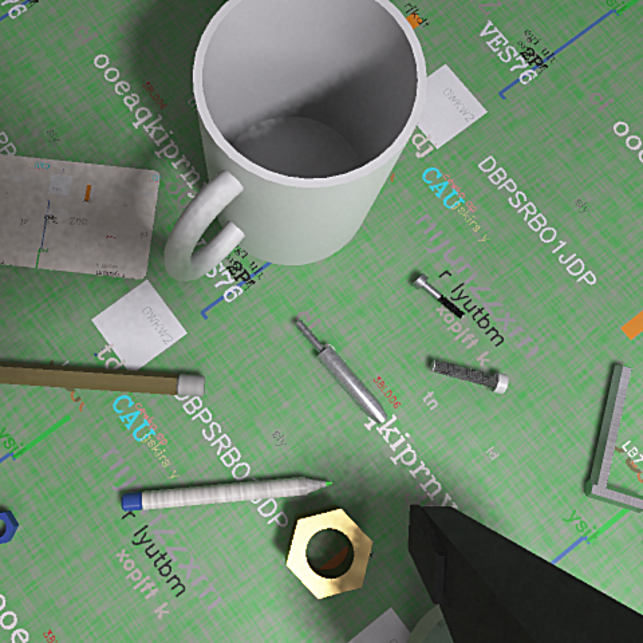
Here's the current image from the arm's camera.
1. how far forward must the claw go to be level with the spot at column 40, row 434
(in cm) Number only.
16.3
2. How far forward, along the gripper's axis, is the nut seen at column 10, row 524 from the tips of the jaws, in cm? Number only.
14.4
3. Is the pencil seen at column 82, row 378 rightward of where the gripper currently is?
no
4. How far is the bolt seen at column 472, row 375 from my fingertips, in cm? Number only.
19.8
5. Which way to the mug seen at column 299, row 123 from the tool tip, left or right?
right
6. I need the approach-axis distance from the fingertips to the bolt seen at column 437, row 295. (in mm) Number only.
178
